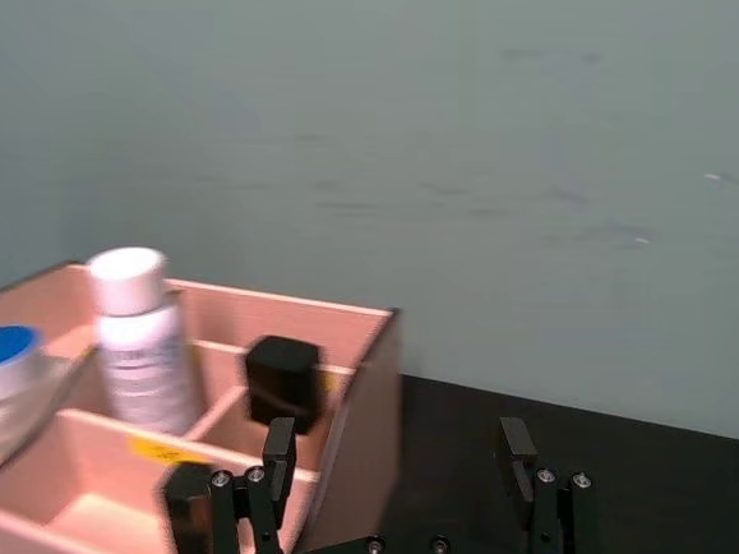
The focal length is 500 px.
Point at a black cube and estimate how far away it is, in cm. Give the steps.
Position in the image: (283, 374)
Endpoints: (246, 385), (323, 385)
Apparent size = 323 - 246 = 77 px
Real size ≈ 3.9 cm
Distance = focal length · real size / apparent size = 500 · 3.9 / 77 = 25.3 cm
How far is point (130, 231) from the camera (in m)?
0.556
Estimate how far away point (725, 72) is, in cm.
32.5
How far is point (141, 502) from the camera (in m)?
0.284
